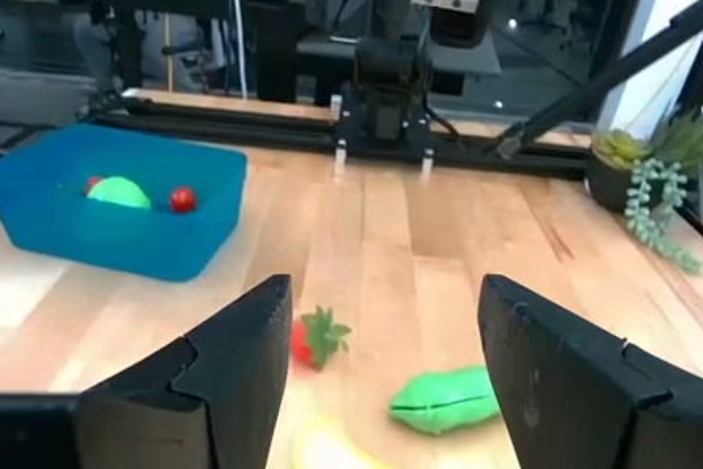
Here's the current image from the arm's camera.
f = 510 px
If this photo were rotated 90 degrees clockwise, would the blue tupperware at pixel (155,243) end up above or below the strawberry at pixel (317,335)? Above
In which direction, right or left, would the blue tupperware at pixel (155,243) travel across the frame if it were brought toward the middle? Right
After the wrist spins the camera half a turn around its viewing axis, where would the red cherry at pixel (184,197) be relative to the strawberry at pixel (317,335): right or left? Right
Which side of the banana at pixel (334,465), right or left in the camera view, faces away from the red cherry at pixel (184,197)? Right
